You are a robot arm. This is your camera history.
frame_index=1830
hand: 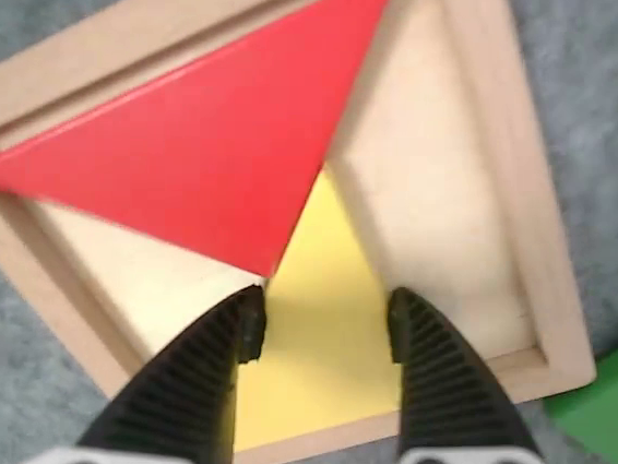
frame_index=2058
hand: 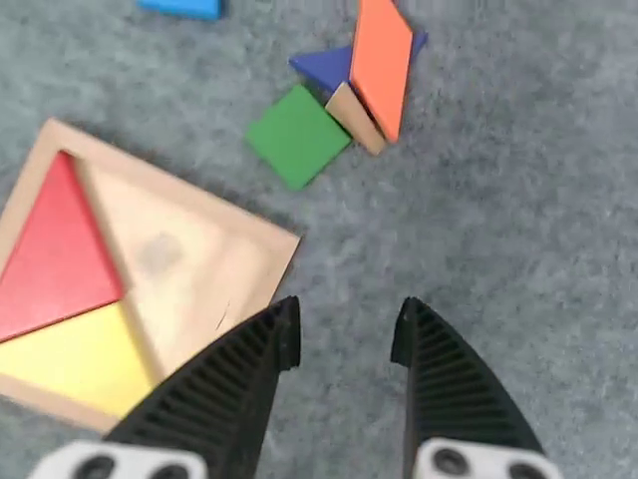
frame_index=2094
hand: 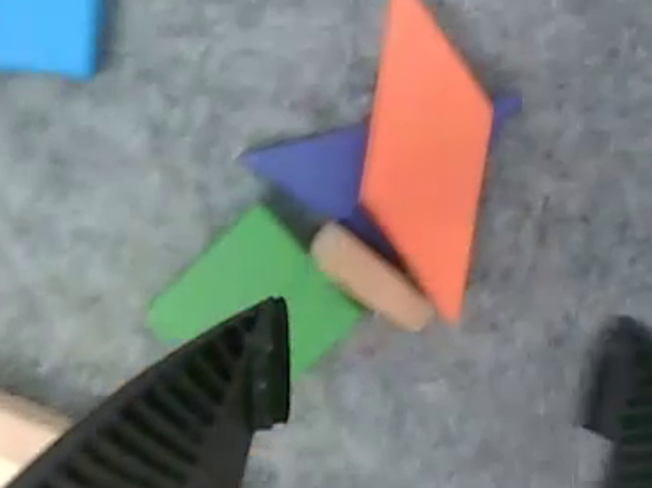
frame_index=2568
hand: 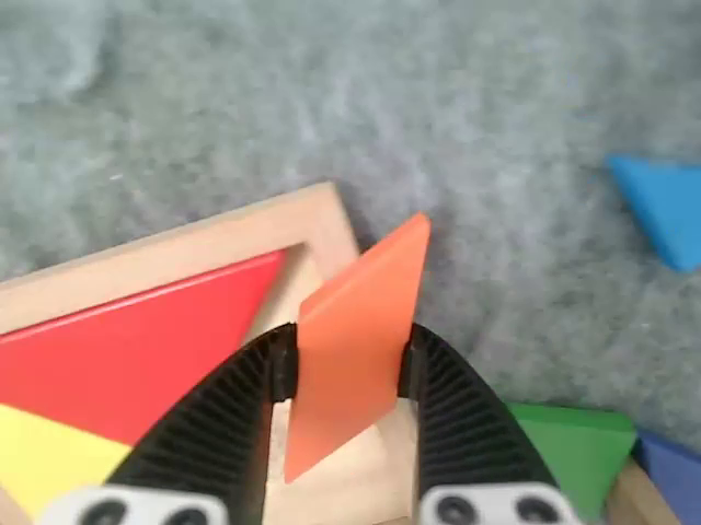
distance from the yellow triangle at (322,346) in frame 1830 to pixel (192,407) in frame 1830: 0.044m
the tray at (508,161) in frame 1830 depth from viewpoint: 0.098m
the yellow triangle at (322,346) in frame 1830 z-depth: 0.125m
